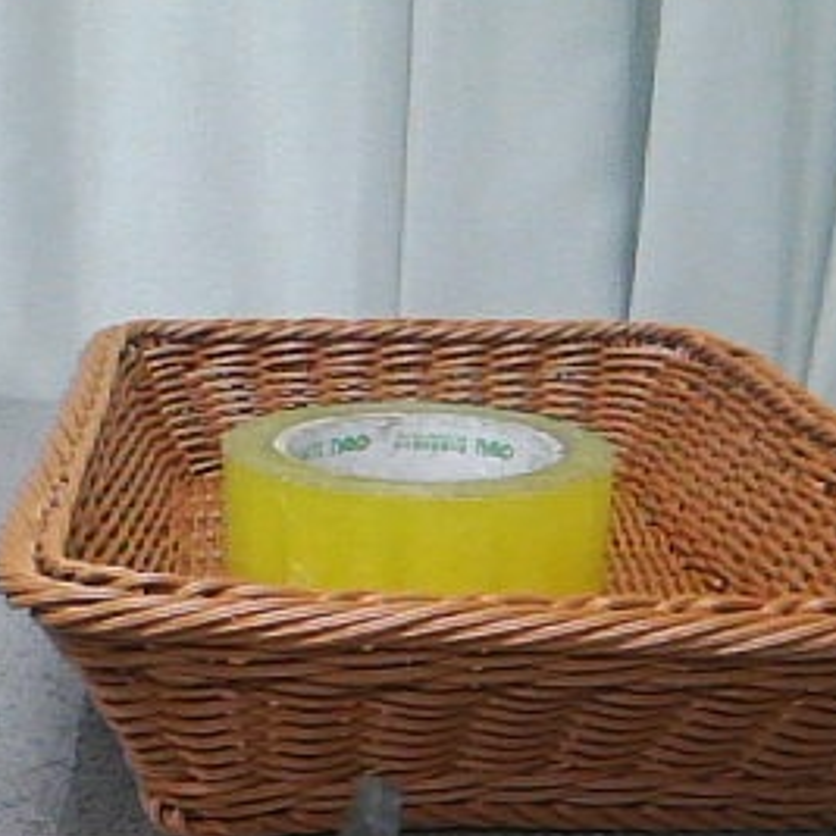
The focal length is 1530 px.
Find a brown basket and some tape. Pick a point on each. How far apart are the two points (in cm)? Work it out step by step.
Brown basket: pixel (821, 615), depth ≈ 30.3 cm
Tape: pixel (399, 496), depth ≈ 38.5 cm
Gap across the image ≈ 8.6 cm
Depth gap = 38.5 - 30.3 = 8.2 cm
Total distance = sqrt(gap across the image^2 + depth gap^2) = sqrt(8.6^2 + 8.2^2) = 11.9 cm
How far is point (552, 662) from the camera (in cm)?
30.1
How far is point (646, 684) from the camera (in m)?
0.31
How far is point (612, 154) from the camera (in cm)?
74.5
